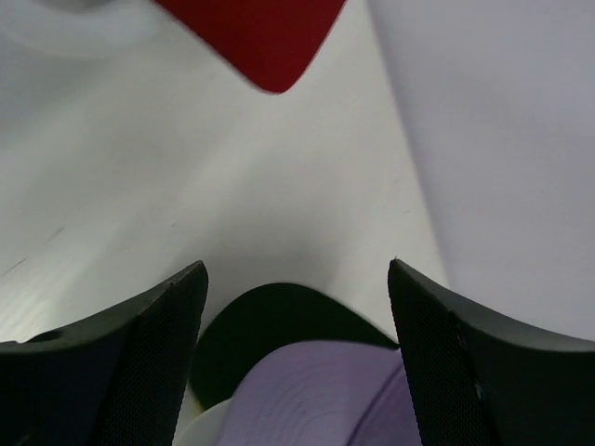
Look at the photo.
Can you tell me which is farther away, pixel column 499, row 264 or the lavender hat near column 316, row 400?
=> pixel column 499, row 264
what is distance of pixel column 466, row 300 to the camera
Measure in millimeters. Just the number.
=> 101
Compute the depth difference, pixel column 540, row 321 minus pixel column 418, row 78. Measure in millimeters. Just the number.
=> 289
